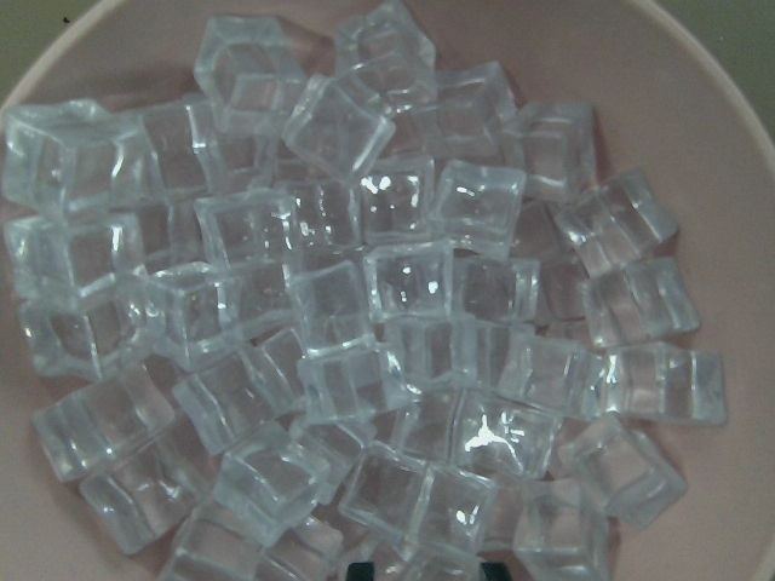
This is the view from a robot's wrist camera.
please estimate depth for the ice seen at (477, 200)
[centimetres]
~18.8 centimetres

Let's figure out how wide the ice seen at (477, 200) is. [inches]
~1.1 inches

